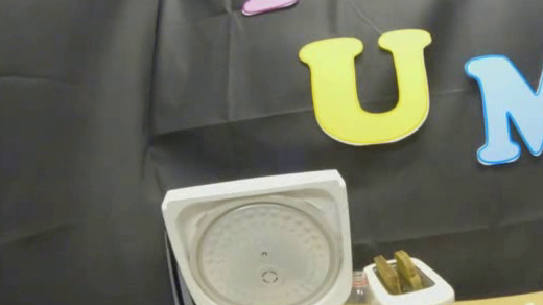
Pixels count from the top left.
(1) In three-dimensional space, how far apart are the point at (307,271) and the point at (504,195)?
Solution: The estimated distance from the point at (504,195) to the point at (307,271) is 0.60 m.
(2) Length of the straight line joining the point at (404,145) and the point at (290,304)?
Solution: In the real scene, the point at (404,145) and the point at (290,304) are separated by 0.55 m, point to point.
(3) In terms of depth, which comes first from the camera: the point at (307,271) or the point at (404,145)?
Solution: In the comparison between the point at (307,271) and the point at (404,145), the closer to the camera is the point at (307,271).
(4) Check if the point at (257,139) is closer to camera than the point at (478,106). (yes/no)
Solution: No.
